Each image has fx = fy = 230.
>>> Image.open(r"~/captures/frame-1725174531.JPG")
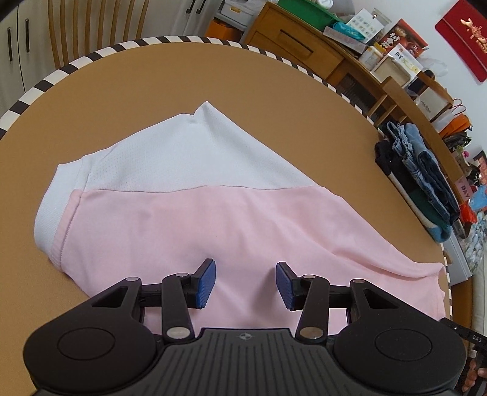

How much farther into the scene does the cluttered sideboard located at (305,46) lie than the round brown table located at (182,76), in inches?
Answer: 17.6
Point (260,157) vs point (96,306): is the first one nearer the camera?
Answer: No
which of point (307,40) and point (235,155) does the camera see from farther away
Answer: point (307,40)
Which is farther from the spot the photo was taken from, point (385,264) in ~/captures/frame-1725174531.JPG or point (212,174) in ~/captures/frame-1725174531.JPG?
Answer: point (385,264) in ~/captures/frame-1725174531.JPG
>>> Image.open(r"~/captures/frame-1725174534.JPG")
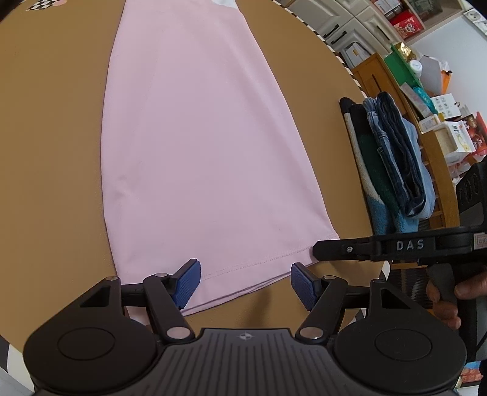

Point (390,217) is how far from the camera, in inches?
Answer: 11.5
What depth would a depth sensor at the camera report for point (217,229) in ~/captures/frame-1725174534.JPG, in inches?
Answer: 6.7
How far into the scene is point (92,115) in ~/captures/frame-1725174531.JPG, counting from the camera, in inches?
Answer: 6.8
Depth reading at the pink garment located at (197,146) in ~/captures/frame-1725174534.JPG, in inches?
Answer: 7.2
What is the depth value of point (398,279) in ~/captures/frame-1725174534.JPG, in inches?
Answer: 26.0
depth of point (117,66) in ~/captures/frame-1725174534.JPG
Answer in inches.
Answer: 6.2
